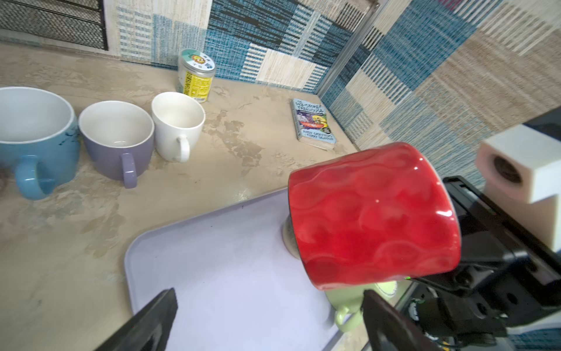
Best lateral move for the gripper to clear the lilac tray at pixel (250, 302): right.
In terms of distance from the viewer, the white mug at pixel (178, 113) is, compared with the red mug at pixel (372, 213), farther.
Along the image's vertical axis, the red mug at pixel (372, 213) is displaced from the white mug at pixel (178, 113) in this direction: down.
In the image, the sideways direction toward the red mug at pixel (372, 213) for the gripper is right.
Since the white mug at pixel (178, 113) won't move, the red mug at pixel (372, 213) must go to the left in the image to meet it.
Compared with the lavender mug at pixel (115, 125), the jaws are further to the right in the image.
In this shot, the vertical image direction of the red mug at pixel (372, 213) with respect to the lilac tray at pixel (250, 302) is up.
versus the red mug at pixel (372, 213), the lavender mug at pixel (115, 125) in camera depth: farther
